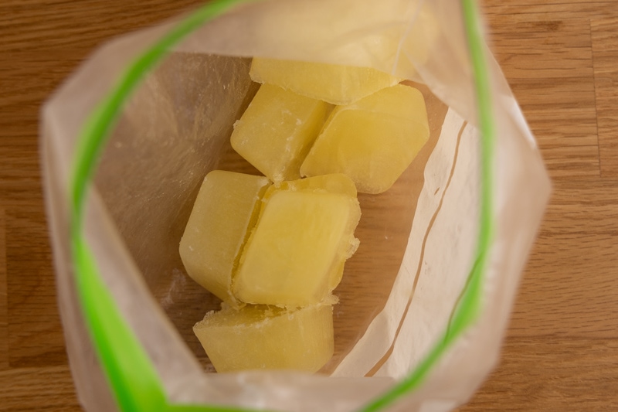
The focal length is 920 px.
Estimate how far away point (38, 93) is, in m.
0.283
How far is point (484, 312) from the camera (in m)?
0.207
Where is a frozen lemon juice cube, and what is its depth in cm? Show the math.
Pixel: (321, 79)
Opposite edges: (250, 71), (398, 82)
Span in the image = sqrt((398 - 250)^2 + (82 - 71)^2) = 148 px
True span: about 4.2 cm
Depth = focal length * true span / span in the image = 920 * 4.2 / 148 = 26.1 cm
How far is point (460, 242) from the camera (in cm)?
24.9
